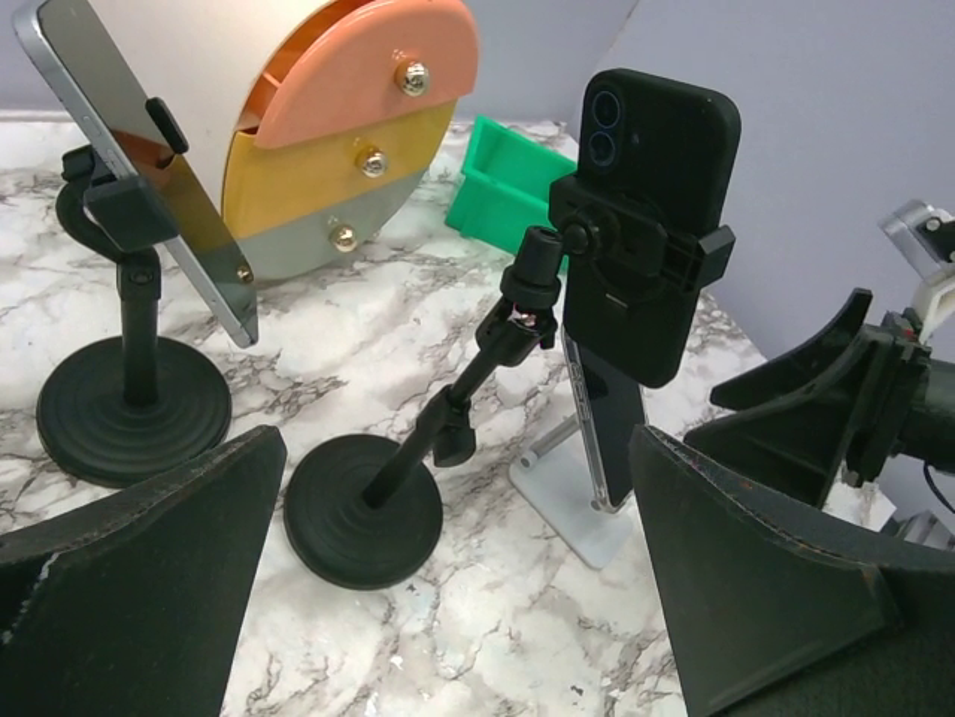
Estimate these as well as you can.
If the next step is backing off from the silver-edged phone seen at x=64, y=38, which way, left or right in the camera image, should the gripper head?
Answer: right
Moving the silver-edged phone seen at x=64, y=38 the greatest distance sideways to touch a side border, which border, right or left, would it touch?
Answer: right
